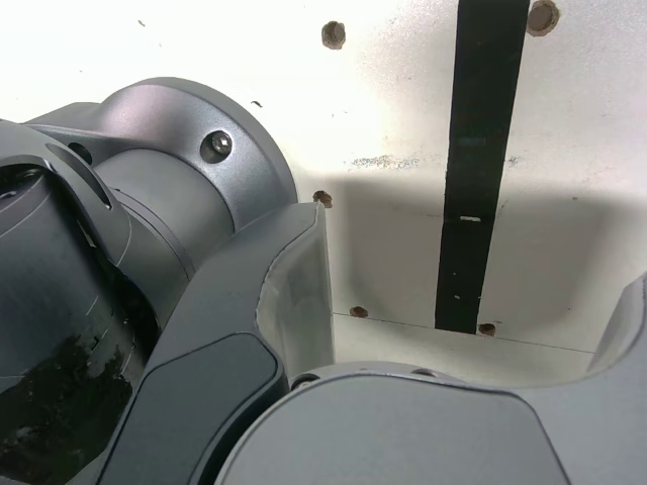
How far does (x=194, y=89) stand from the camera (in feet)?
0.509

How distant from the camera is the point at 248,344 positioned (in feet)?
0.235

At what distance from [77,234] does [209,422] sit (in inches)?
2.59

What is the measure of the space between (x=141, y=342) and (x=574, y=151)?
158 millimetres

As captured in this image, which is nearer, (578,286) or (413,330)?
(578,286)

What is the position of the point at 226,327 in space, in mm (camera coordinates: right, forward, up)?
(-18, 75, -16)

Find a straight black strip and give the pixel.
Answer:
[480,152]

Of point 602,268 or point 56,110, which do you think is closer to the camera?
point 602,268

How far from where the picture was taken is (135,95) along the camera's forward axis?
157mm

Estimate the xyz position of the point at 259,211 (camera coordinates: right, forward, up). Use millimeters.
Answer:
(-25, 165, 13)

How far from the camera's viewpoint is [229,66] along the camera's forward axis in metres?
0.152

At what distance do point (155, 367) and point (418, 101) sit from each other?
0.119 meters

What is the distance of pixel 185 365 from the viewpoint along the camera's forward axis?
0.228 ft

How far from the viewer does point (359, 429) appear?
54mm

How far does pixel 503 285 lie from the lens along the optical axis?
0.576 feet

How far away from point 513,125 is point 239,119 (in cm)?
10.1

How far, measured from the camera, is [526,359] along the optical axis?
7.80 inches

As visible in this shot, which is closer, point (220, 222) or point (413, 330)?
point (220, 222)
